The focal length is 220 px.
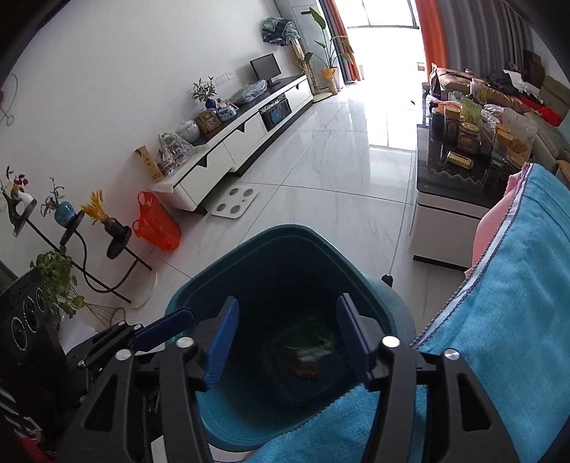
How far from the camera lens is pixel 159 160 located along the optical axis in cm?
131.0

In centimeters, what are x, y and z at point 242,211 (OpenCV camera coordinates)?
(-29.7, -23.1, 139.6)

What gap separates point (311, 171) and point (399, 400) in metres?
1.533

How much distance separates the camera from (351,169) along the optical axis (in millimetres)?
1366

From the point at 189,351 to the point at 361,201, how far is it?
47.87 inches

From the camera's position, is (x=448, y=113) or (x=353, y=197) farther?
(x=353, y=197)

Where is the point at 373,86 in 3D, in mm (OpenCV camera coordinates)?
(1305, -2455, 2485)

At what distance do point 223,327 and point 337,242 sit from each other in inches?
38.82

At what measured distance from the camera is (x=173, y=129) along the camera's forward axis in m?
1.393

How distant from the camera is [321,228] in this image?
44.19 inches

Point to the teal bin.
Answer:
[285,242]

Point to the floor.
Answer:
[356, 171]

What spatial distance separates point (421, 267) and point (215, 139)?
58.57 inches

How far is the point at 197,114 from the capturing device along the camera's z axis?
5.034 feet

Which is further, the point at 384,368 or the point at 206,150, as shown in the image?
the point at 206,150

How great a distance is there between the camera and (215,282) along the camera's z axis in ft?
0.786

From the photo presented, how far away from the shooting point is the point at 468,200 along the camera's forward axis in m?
0.473

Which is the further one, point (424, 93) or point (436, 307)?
point (424, 93)

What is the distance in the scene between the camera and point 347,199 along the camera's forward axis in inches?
47.39

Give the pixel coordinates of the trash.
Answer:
(306, 350)
